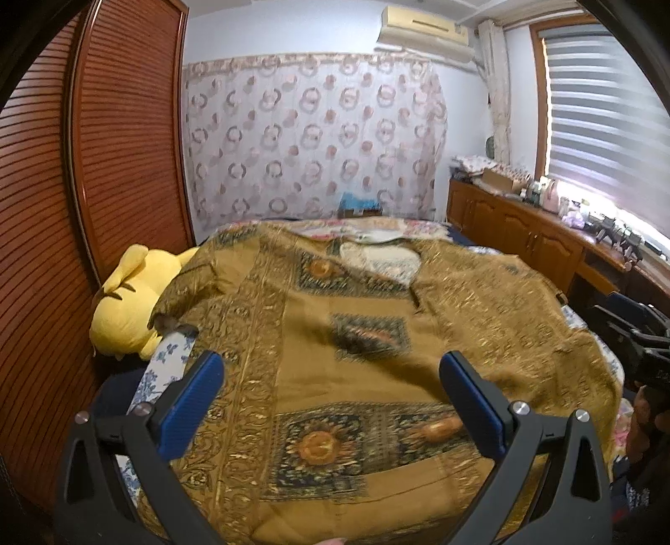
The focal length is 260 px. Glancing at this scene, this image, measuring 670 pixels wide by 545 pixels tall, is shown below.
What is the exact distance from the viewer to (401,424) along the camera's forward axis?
0.632ft

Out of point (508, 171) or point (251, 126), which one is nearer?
point (508, 171)

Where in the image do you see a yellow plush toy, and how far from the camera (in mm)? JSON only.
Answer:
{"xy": [126, 302], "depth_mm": 496}

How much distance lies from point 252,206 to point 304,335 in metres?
2.008

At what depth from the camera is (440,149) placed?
1951 millimetres

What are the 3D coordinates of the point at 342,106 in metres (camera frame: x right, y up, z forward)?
(0.084, 1.389, 1.758)

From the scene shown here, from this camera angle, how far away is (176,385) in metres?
0.073

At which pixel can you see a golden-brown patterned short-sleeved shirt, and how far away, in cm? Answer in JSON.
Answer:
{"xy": [356, 336], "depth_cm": 27.9}

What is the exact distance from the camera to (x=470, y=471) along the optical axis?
0.144 meters

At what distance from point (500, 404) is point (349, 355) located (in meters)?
0.212

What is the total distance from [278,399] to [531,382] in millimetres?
250

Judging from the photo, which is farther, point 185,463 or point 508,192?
point 508,192

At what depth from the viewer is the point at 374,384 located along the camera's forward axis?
233 millimetres

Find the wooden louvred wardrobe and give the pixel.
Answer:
(84, 210)

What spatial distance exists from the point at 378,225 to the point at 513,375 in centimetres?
134.3

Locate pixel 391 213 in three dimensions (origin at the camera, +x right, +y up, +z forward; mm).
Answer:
(531, 580, 2212)

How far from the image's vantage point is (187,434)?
0.065 metres

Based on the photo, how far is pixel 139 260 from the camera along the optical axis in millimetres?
584

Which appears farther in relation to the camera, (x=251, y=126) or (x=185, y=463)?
(x=251, y=126)

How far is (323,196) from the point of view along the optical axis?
2.113 meters
